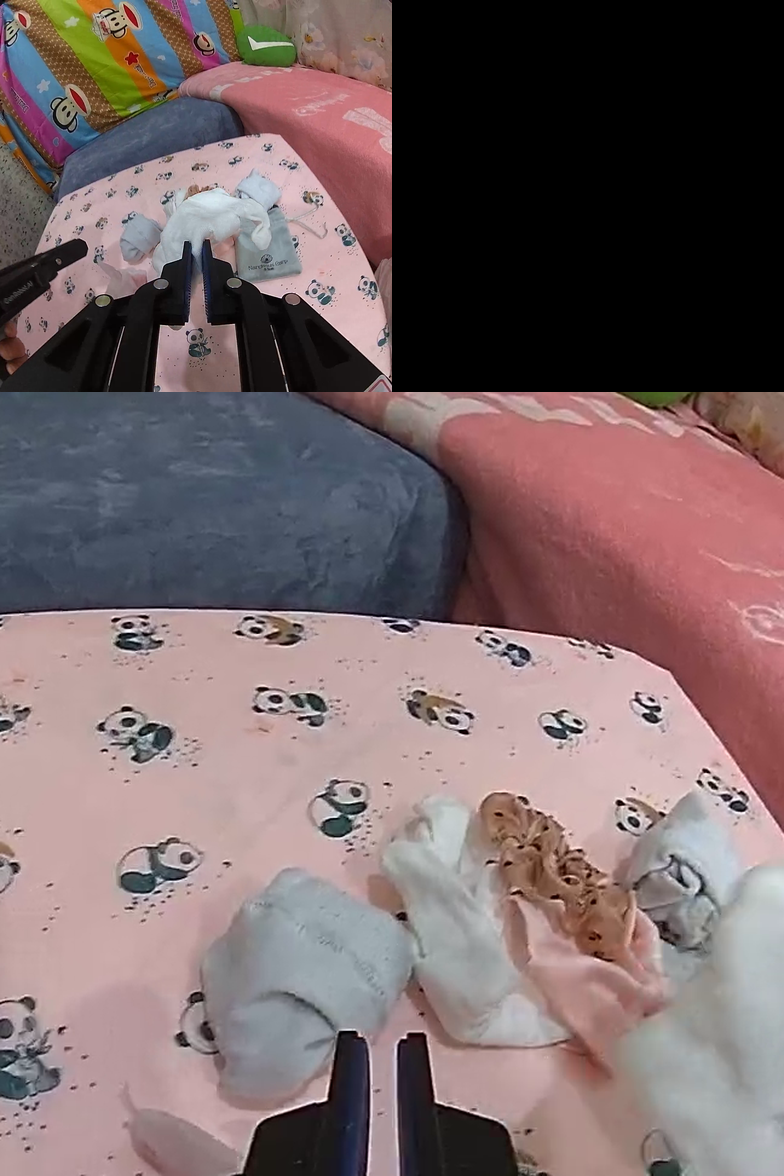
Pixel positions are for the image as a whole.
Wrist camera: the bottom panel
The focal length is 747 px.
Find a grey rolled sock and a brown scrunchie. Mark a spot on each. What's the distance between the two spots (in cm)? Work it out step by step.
Grey rolled sock: pixel (307, 973), depth: about 20.9 cm
Brown scrunchie: pixel (543, 857), depth: about 27.5 cm
Gap across the image: about 8.7 cm
Depth gap = 27.5 - 20.9 = 6.6 cm
Straight-line distance = sqrt(gap across the image^2 + depth gap^2) = sqrt(8.7^2 + 6.6^2) = 10.9 cm
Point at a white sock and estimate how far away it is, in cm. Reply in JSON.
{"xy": [470, 921], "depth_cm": 24.9}
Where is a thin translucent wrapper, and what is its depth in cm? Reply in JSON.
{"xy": [178, 1140], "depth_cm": 20.5}
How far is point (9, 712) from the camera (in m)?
0.30
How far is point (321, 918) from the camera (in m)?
0.22
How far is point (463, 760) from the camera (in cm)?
34.6
